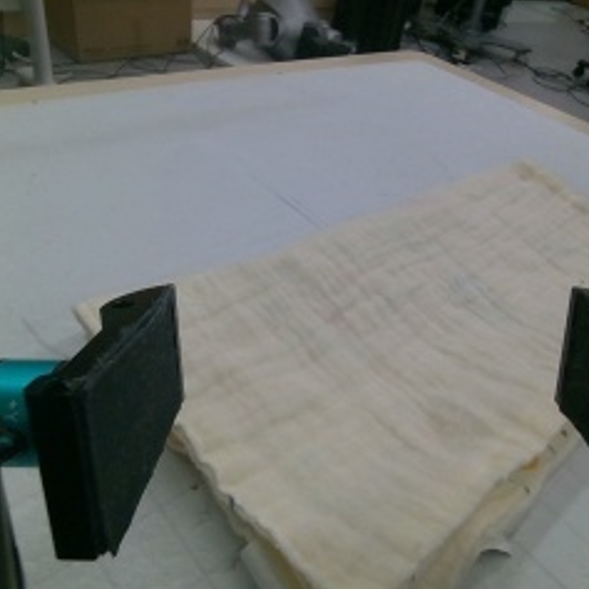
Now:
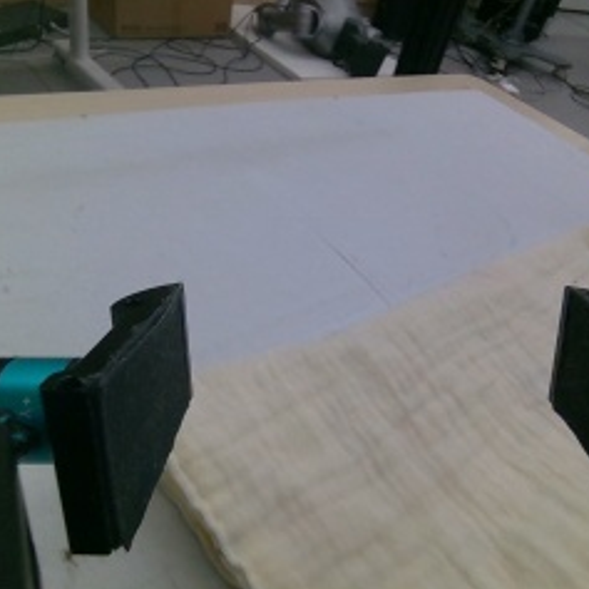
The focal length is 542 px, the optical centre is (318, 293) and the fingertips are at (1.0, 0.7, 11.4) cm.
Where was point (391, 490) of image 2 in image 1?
[325, 371]
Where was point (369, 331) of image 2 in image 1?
[301, 246]
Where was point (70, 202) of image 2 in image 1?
[24, 172]
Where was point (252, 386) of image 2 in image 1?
[190, 291]
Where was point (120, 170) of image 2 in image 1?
[71, 144]
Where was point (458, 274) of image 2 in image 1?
[391, 203]
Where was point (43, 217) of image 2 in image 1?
out of view
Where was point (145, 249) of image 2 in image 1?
[96, 205]
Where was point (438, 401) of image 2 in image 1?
[369, 300]
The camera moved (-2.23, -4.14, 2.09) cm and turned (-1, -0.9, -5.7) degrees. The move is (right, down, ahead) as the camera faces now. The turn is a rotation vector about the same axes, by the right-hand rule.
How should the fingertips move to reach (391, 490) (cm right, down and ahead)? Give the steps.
In image 1: (325, 371)
Lens distortion: small
Without the rotation = (325, 371) rotated by (1, 0.9, 5.7) degrees = (326, 362)
Parallax in y = 362 - 490 = -128 px
Pixels from centre = 362 - 293 = 69 px
Depth = (focal length · move down - pixels from centre · move ahead) / parallax = (542 · (-4.14) - 69 · 2.09) / (-128) = (-2243.88 - 144.21) / (-128) = -2388.09 / (-128) = 18.7 cm
Right of the camera = (x - centre x) · depth / focal length = (391 - 318) · 18.7 / 542 = 2.5 cm
Down from the camera = (y - centre y) · depth / focal length = (490 - 293) · 18.7 / 542 = 6.8 cm
Offset = (right, down, depth) - fingertips = (2.5, 6.8, 18.7) - (1.0, 0.7, 11.4) = (1.5, 6.1, 7.3) cm
Between the fingers? no
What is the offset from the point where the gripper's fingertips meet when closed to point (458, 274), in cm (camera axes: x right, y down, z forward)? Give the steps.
In image 1: (391, 203)
Lens distortion: small
Without the rotation = (391, 203) rotated by (1, 0.9, 5.7) degrees = (409, 201)
Parallax in y = 201 - 274 = -73 px
Pixels from centre = 201 - 293 = -92 px
Depth = (focal length · move down - pixels from centre · move ahead) / parallax = (542 · (-4.14) - (-92) · 2.09) / (-73) = (-2243.88 - (-192.28)) / (-73) = -2051.6 / (-73) = 28.1 cm
Right of the camera = (x - centre x) · depth / focal length = (458 - 318) · 28.1 / 542 = 7.3 cm
Down from the camera = (y - centre y) · depth / focal length = (274 - 293) · 28.1 / 542 = -1.0 cm
Offset = (right, down, depth) - fingertips = (7.3, -1.0, 28.1) - (1.0, 0.7, 11.4) = (6.3, -1.7, 16.7) cm
Between the fingers? no
